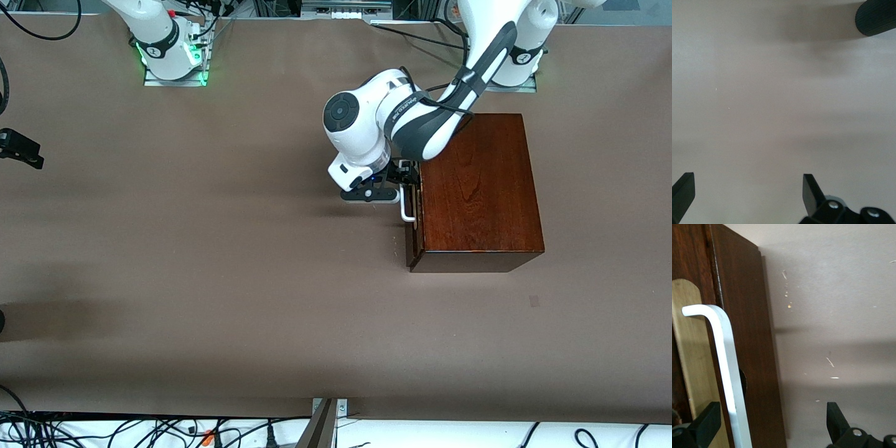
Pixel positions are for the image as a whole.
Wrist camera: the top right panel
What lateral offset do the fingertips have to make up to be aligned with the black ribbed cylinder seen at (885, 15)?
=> Just about 27.5 centimeters to the right.
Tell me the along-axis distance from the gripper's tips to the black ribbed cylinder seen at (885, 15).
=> It's 25.2 centimeters.
